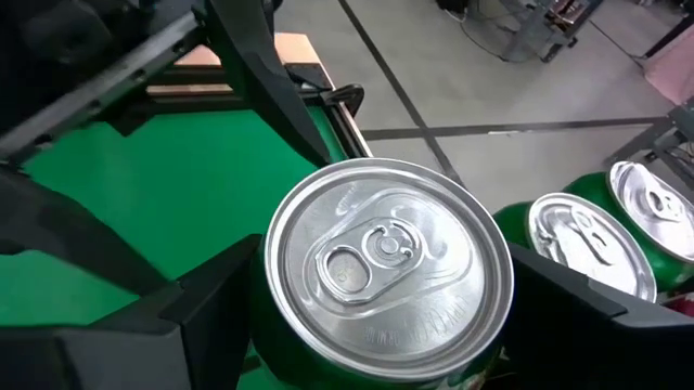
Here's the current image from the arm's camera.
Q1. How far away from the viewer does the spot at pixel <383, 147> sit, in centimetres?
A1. About 176.7 centimetres.

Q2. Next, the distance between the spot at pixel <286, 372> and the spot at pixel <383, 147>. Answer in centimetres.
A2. About 172.6 centimetres.

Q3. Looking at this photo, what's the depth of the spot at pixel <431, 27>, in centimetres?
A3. About 271.5 centimetres.

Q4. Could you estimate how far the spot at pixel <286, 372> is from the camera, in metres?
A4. About 0.073 metres.

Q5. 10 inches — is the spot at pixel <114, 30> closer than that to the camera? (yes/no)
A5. Yes.

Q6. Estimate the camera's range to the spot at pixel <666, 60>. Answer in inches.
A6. About 130.6 inches.

